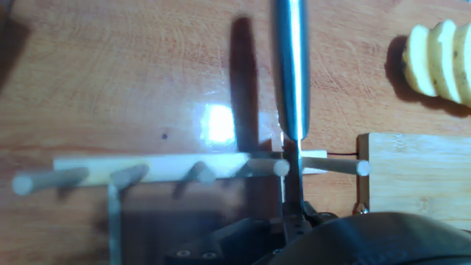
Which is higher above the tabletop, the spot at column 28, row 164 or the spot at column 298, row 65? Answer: The spot at column 298, row 65
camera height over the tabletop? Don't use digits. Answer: Eleven inches
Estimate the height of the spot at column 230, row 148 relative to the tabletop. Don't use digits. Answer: Zero inches
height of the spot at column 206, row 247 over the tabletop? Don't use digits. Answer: Seven inches
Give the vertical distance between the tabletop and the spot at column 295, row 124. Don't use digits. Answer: Four inches
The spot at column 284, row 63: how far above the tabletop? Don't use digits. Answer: Four inches
